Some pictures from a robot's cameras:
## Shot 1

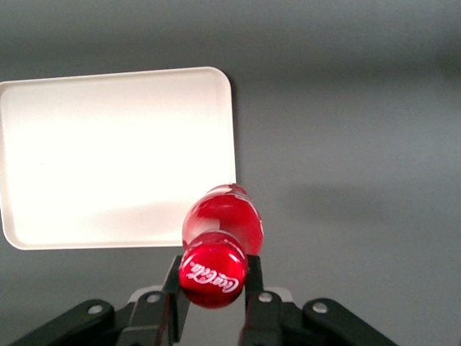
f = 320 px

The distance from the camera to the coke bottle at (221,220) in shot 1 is 6.8 inches.
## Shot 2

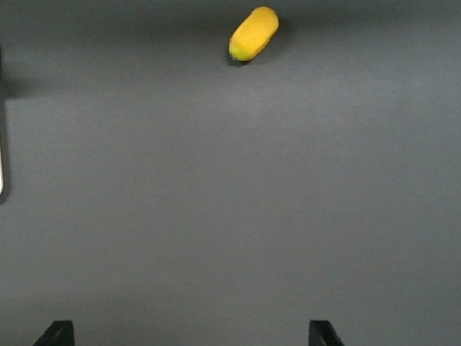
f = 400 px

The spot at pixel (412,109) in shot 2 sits 24.7 inches from the camera.
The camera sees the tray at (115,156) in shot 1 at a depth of 19.2 inches.
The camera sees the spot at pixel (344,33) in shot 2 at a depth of 24.3 inches.
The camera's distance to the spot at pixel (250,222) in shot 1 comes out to 7.2 inches.
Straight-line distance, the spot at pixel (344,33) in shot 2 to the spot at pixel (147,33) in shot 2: 11.7 inches.
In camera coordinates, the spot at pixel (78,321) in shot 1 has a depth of 3.9 inches.
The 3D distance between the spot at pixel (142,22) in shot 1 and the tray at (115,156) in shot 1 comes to 8.1 inches.
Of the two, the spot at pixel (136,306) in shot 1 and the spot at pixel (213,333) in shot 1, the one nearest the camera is the spot at pixel (136,306) in shot 1.
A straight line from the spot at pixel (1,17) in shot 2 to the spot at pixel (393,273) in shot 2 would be 28.2 inches long.
